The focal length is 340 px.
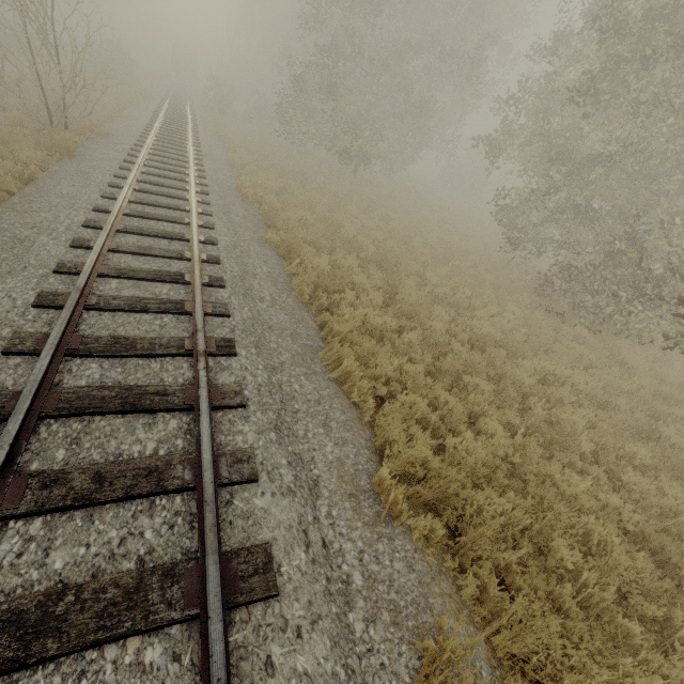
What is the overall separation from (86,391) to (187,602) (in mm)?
2404

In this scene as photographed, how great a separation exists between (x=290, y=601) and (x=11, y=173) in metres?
11.8

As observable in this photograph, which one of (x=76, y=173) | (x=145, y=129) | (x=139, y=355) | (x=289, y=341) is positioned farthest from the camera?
(x=145, y=129)

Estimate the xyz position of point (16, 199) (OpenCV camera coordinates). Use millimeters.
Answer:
(-6999, -3069, 7355)

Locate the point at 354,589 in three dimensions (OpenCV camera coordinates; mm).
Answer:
(108, 2170, 3000)

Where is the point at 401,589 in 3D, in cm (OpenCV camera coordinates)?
(54, 224, 310)

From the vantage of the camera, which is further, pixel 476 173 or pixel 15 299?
pixel 476 173

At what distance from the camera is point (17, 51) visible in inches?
1118

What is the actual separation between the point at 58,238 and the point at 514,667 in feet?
29.0

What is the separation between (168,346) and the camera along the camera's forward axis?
454 centimetres

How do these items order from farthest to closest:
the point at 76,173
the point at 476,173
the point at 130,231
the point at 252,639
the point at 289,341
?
the point at 476,173, the point at 76,173, the point at 130,231, the point at 289,341, the point at 252,639

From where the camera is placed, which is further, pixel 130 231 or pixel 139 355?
pixel 130 231

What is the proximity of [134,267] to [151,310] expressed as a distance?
4.55 ft

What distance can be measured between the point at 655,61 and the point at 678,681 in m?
11.5

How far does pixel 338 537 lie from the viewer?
3.33 metres

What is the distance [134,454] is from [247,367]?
1762mm

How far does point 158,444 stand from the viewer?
3.44 metres

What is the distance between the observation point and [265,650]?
2396 millimetres

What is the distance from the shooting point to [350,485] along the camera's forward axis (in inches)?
151

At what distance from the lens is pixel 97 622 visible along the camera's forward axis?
2.24 meters

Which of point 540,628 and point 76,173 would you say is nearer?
point 540,628

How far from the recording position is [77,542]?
8.52 ft

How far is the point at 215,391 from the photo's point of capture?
4.11 m
